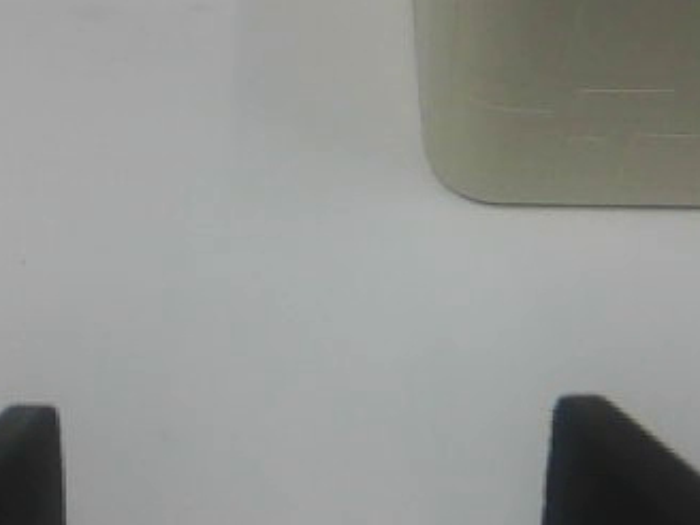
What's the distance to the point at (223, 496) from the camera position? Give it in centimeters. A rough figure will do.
Its depth is about 38 cm.
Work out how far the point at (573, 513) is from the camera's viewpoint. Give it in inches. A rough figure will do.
About 5 in from the camera.
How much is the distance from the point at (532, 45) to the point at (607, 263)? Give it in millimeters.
The distance is about 113 mm.
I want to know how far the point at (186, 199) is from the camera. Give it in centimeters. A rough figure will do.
The depth is 46 cm.
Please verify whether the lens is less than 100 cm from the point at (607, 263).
Yes.
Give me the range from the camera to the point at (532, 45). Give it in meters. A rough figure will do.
I'd estimate 0.38 m.
